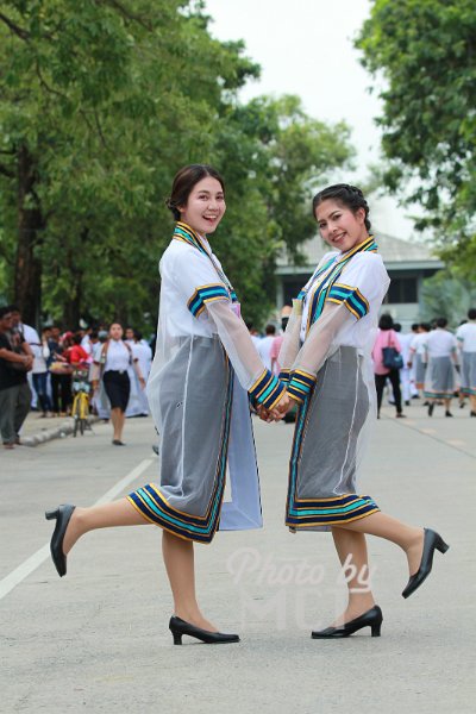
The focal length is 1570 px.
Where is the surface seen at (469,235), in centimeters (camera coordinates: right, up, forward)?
(697, 367, 4731)

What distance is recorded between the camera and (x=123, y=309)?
49406 mm

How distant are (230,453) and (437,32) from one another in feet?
97.3

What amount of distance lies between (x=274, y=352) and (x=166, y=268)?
71.6ft

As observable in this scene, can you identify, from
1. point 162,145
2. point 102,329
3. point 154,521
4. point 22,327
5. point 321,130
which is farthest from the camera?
point 321,130

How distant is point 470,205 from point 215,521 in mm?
28258

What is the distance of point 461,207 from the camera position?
36.6 metres

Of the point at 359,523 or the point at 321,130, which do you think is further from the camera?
the point at 321,130

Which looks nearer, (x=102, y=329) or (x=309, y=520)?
(x=309, y=520)

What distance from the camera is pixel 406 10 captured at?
3506cm

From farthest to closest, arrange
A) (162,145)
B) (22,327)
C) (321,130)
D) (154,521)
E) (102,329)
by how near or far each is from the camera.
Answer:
(321,130)
(102,329)
(162,145)
(22,327)
(154,521)

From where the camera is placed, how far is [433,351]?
28266 mm

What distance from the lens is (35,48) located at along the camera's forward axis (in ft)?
64.1

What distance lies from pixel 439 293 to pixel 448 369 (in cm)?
4913

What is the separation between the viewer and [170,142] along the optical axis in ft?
102

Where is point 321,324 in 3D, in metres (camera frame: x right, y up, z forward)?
(0.32, 0.13, 6.08)

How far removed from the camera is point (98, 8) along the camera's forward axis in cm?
1914

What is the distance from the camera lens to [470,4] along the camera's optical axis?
34.0 metres

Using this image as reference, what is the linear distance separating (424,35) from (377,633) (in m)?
30.1

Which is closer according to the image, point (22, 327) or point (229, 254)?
point (22, 327)

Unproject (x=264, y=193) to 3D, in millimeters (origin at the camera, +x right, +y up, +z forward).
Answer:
(881, 5387, 51719)

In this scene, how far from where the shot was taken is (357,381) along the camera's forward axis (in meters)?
6.20

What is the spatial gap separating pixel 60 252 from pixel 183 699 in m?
33.4
